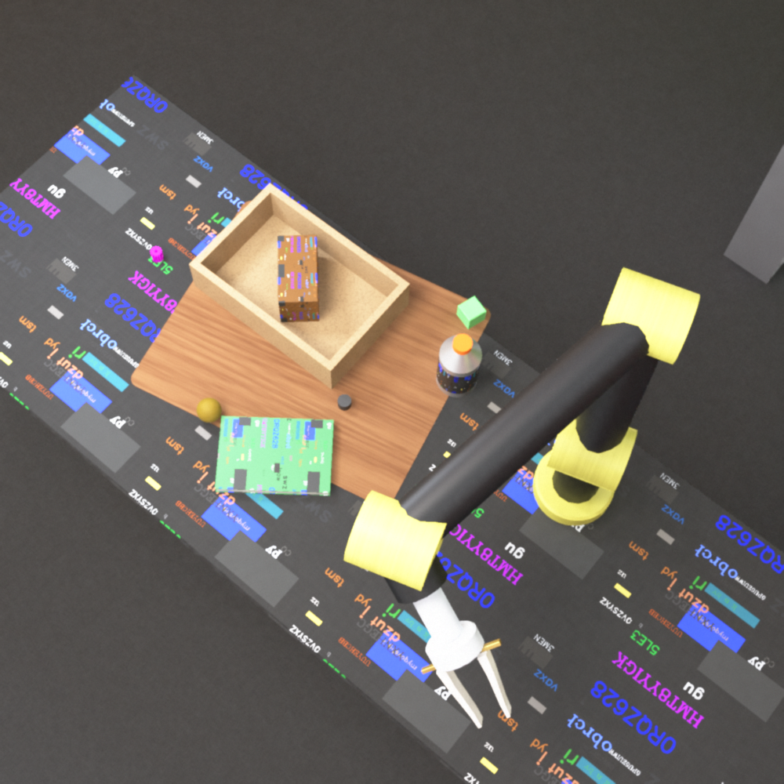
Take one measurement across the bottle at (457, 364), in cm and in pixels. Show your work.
True span ~ 6.3 cm
Edges: (438, 361), (478, 369)
Span in pixels = sqrt((478 - 438)**2 + (369 - 361)**2) = 41 px
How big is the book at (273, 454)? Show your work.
True span ~ 17.8 cm
Edges: (218, 453), (331, 457)
Span in pixels = sqrt((331 - 218)**2 + (457 - 453)**2) = 113 px
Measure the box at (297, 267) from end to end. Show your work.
True span ~ 14.2 cm
Edges: (297, 235), (299, 321)
Span in pixels = sqrt((299 - 297)**2 + (321 - 235)**2) = 86 px
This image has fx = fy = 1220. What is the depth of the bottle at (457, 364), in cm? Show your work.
Distance = focal length * true span / span in pixels = 1220 * 6.3 / 41 = 187.5 cm
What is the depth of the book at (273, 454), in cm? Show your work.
Distance = focal length * true span / span in pixels = 1220 * 17.8 / 113 = 192.2 cm
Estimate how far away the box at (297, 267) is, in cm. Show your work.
Distance = focal length * true span / span in pixels = 1220 * 14.2 / 86 = 201.4 cm
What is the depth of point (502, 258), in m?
3.079
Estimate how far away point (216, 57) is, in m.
3.302
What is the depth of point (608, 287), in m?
3.053
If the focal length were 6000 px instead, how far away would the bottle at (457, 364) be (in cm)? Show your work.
Distance = focal length * true span / span in pixels = 6000 * 6.3 / 41 = 922.0 cm
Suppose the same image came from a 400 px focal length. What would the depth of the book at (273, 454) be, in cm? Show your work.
Distance = focal length * true span / span in pixels = 400 * 17.8 / 113 = 63.0 cm
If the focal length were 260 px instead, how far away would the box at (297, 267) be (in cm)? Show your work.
Distance = focal length * true span / span in pixels = 260 * 14.2 / 86 = 42.9 cm
